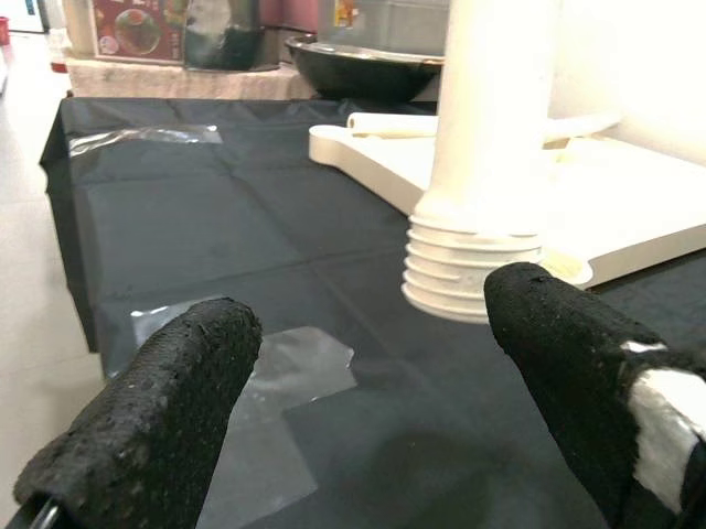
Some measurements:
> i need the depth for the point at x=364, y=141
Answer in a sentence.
The depth is 53.8 centimetres.
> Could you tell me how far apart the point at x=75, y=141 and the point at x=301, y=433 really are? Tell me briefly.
Approximately 45.9 centimetres.
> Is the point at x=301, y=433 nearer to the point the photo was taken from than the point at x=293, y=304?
Yes
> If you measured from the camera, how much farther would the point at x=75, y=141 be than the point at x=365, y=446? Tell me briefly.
Roughly 27.6 centimetres.
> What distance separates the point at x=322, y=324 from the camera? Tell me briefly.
About 28.6 centimetres.
